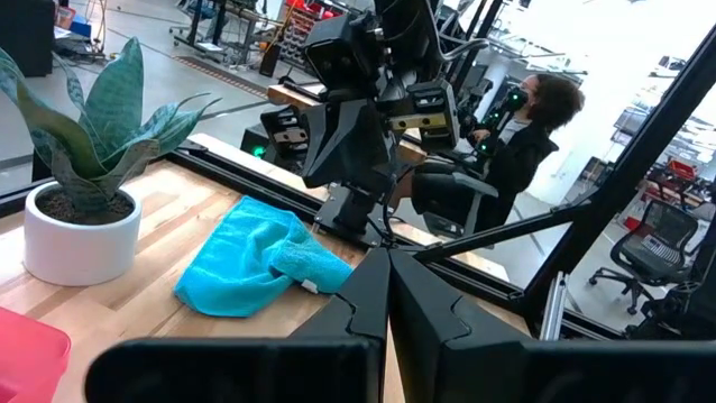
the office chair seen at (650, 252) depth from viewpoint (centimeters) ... 350.8
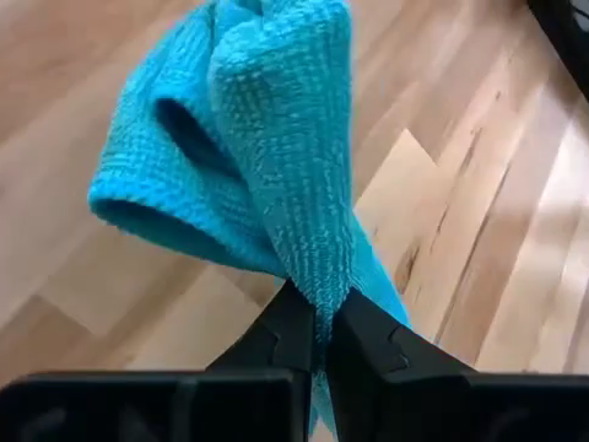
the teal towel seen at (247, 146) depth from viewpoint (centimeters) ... 8.3
